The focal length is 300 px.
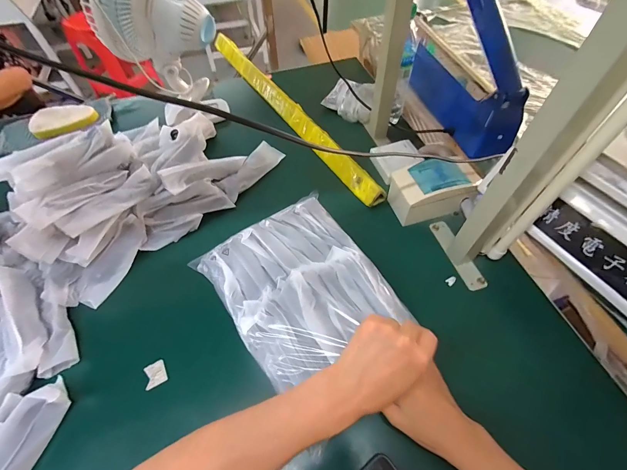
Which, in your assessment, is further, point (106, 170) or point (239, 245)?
point (106, 170)

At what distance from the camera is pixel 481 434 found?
314 mm

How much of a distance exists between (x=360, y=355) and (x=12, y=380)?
0.429m

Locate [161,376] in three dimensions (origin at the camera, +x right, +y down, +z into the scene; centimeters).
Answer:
(-20.3, 18.9, 40.1)

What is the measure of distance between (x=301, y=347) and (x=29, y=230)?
414mm

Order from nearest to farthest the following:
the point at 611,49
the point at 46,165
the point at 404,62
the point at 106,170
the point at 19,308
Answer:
the point at 611,49, the point at 19,308, the point at 46,165, the point at 106,170, the point at 404,62

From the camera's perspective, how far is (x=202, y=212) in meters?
0.534

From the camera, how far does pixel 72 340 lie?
0.412 meters

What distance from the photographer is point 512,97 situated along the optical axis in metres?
0.458

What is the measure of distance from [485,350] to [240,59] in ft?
3.112

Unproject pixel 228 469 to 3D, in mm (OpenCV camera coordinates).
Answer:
(-65, 179, 229)

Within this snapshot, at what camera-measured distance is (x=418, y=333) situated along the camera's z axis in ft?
1.016

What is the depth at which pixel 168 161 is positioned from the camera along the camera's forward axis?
0.530 metres

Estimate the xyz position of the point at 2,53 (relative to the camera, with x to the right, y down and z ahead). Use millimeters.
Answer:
(-761, -444, 735)

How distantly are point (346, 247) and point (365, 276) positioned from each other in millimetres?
56

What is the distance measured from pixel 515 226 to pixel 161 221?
0.545 metres

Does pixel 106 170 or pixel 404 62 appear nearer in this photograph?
pixel 106 170

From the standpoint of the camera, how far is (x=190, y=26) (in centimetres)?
52.7

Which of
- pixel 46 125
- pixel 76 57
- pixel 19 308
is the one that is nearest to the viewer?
pixel 19 308

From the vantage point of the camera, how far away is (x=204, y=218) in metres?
0.536

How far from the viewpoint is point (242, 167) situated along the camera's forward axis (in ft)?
1.914

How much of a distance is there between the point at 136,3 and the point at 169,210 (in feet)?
1.144

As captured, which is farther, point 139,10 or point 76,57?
point 76,57
